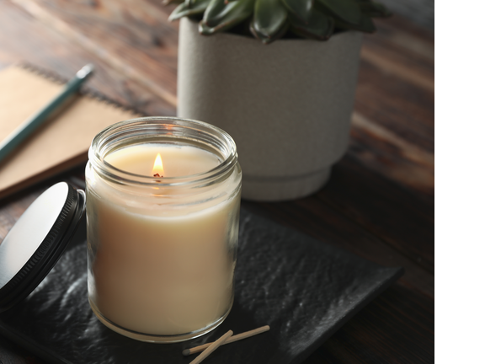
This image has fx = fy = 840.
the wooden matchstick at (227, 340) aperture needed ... 0.002 metres
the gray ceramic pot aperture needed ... 0.109 metres
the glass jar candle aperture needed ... 0.066 metres
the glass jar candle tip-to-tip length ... 0.099 metres
